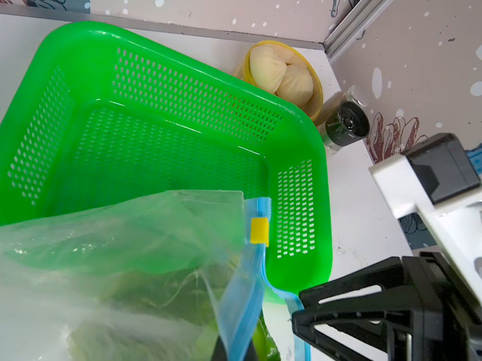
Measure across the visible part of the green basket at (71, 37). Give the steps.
Actual size ≈ 37.6 cm
Edges: (3, 119), (327, 183)
Size in pixels = √((327 − 3)² + (183 − 119)²) = 330 px
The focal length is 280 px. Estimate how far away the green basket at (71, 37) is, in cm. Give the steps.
Depth = focal length × actual size ÷ size in pixels = 280 × 37.6 ÷ 330 = 31.9 cm
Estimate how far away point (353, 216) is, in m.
0.545
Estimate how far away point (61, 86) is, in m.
0.325
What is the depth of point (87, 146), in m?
0.372
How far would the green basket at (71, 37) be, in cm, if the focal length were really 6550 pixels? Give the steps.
Depth = focal length × actual size ÷ size in pixels = 6550 × 37.6 ÷ 330 = 746.3 cm
